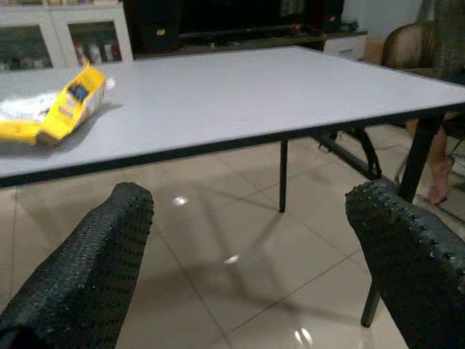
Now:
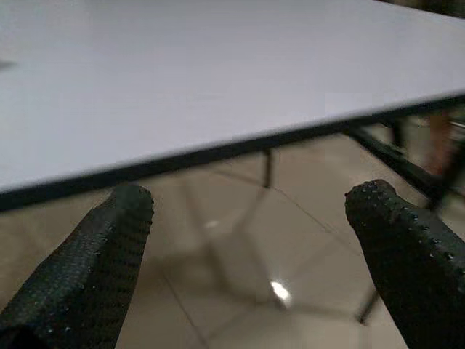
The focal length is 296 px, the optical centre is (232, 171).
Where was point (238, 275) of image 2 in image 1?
[254, 283]
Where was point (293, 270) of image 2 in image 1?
[302, 280]
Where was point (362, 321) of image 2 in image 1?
[365, 325]
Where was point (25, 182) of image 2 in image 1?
[148, 148]
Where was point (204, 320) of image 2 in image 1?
[225, 318]
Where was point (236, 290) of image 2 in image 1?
[252, 294]
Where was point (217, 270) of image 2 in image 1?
[236, 278]
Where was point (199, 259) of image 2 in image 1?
[221, 269]
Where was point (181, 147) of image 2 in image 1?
[215, 137]
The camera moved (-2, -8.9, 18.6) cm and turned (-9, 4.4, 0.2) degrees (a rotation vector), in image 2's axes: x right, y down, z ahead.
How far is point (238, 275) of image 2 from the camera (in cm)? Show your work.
Same point in image 1: (254, 283)
Lens distortion: small
With the camera's turn undone = (254, 283) rotated by (9, -4.4, -0.2) degrees = (231, 232)
Parallax in y = 232 - 275 = -43 px
Pixels from centre = 232 - 171 = 61 px
Depth = (focal length × move down - pixels from centre × move ahead) / parallax = (296 × (-8.9) - 61 × 18.6) / (-43) = (-2634.4 - 1134.6) / (-43) = -3769 / (-43) = 87.7 cm
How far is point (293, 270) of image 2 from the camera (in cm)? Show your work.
Same point in image 1: (302, 280)
Lens distortion: small
With the camera's turn undone = (302, 280) rotated by (9, -4.4, -0.2) degrees = (276, 228)
Parallax in y = 228 - 270 = -42 px
Pixels from centre = 228 - 171 = 57 px
Depth = (focal length × move down - pixels from centre × move ahead) / parallax = (296 × (-8.9) - 57 × 18.6) / (-42) = (-2634.4 - 1060.2) / (-42) = -3694.6 / (-42) = 88.0 cm
